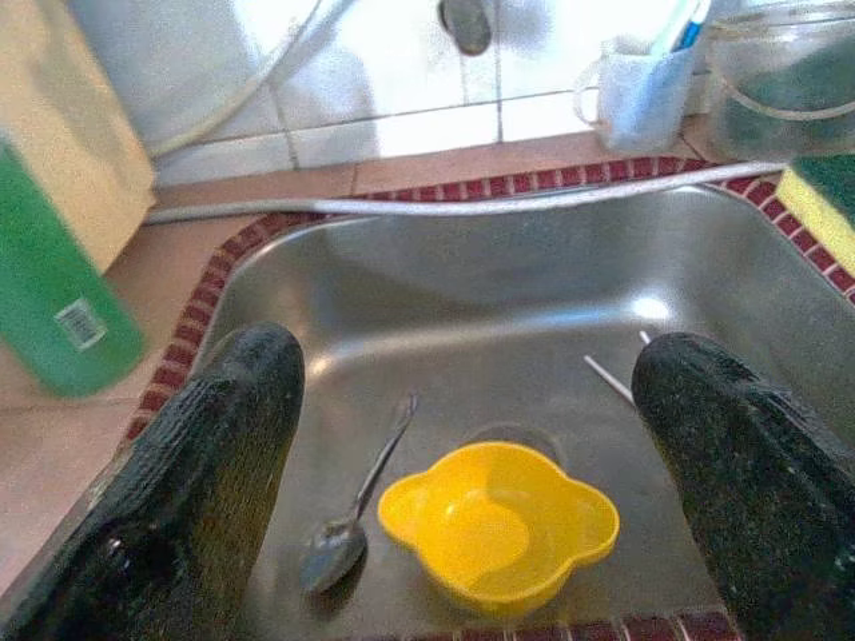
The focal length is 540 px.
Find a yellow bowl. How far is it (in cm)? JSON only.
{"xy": [497, 526], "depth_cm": 36.7}
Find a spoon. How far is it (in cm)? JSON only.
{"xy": [352, 516], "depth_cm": 40.5}
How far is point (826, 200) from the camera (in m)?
0.320
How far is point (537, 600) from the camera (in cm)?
30.1
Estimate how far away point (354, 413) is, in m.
0.483
